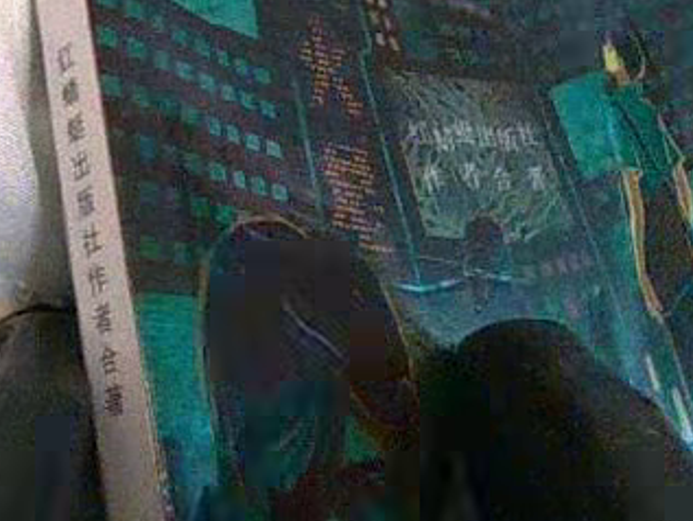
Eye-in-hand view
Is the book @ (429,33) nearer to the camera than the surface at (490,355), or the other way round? The surface at (490,355)
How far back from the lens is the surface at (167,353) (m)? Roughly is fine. 0.08 m
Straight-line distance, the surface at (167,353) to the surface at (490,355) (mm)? 37 mm
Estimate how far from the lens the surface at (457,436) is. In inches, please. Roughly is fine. 4 in
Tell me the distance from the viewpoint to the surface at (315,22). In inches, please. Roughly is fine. 4 in
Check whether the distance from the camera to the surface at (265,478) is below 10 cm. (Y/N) Y
